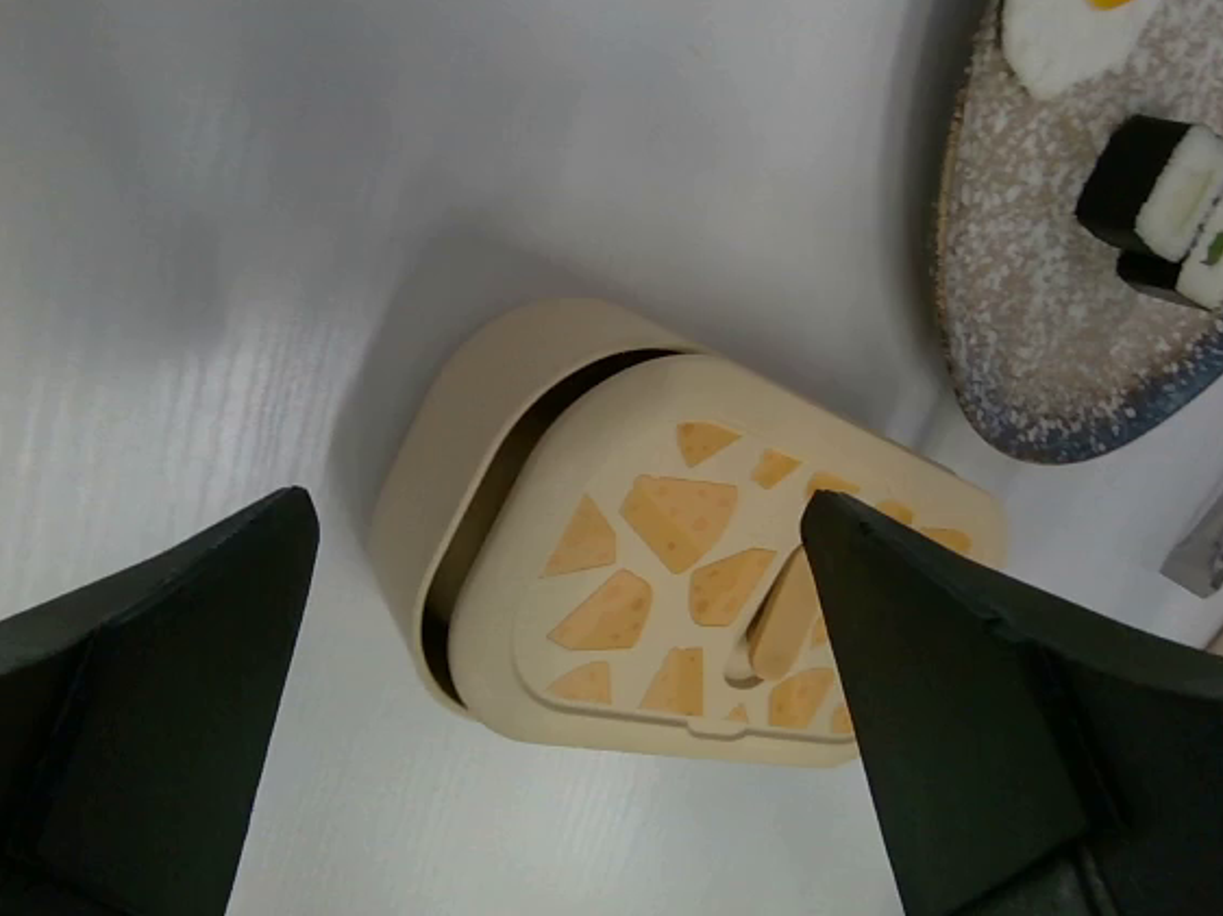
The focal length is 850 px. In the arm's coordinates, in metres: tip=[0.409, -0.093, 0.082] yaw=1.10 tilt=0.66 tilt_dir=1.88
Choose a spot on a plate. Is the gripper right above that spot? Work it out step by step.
Plate: pixel (1067, 362)
Spot straight below the gripper: (493, 442)
Offset right in the picture ≈ 0.259 m
Offset up in the picture ≈ -0.040 m (measured parallel to the ground, though from here the point appears above the landing spot)
Picture right, in the arm's axes = (cos(yaw), sin(yaw)) = (cos(1.10), sin(1.10)) = (0.454, 0.891)
Picture up, in the arm's axes = (-sin(yaw), cos(yaw)) = (-0.891, 0.454)
Move = offset right * picture right + offset up * picture up = 0.259 * (0.454, 0.891) + (-0.040) * (-0.891, 0.454) = (0.153, 0.213) m
Target = tip + move = (0.409, -0.093) + (0.153, 0.213) = (0.562, 0.120) m
Distance to move = sqrt(0.153^2 + 0.213^2) = 0.262 m
Lined up (within 0.02 m)? 0.262 >= 0.02, so no
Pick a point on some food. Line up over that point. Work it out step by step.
Food: pixel (1154, 186)
Spot straight below the gripper: (493, 442)
Offset right in the picture ≈ 0.240 m
Offset up in the picture ≈ 0.033 m
Picture right, in the arm's axes = (cos(yaw), sin(yaw)) = (cos(1.10), sin(1.10)) = (0.454, 0.891)
Picture up, in the arm's axes = (-sin(yaw), cos(yaw)) = (-0.891, 0.454)
Move = offset right * picture right + offset up * picture up = 0.240 * (0.454, 0.891) + 0.033 * (-0.891, 0.454) = (0.080, 0.229) m
Target = tip + move = (0.409, -0.093) + (0.080, 0.229) = (0.489, 0.136) m
Distance to move = sqrt(0.080^2 + 0.229^2) = 0.243 m
Already lined up (within 0.02 m)? 0.243 >= 0.02, so no
